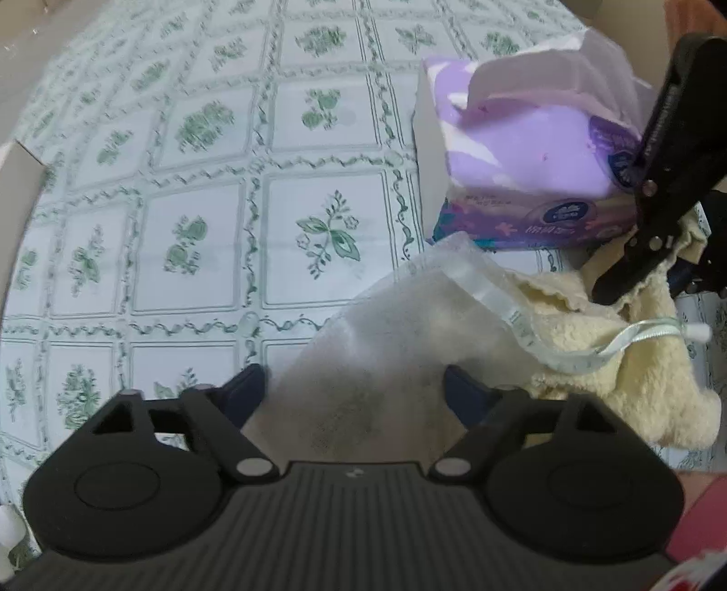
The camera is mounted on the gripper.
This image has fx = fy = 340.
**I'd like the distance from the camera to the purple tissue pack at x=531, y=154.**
12cm

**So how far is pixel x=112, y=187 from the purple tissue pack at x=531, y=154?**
27cm

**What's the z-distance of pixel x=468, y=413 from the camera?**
11cm

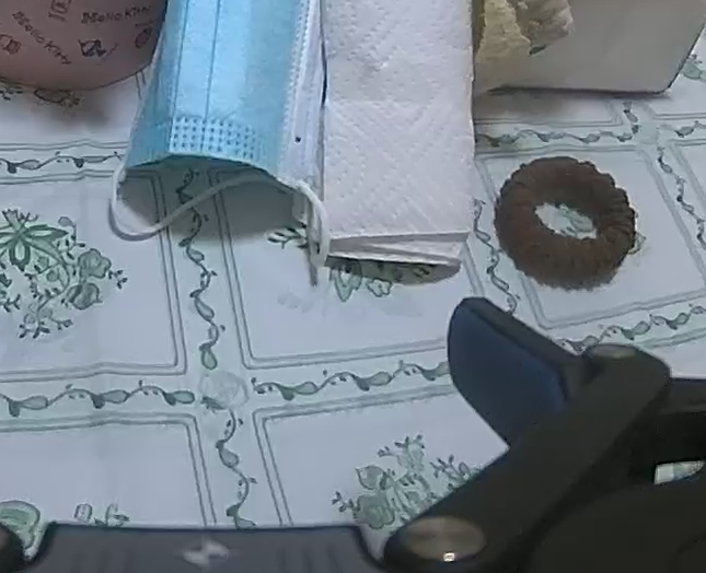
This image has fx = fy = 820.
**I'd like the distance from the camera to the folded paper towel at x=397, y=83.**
26cm

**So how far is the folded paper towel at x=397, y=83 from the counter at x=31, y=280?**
13cm

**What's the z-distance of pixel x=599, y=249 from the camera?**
28cm

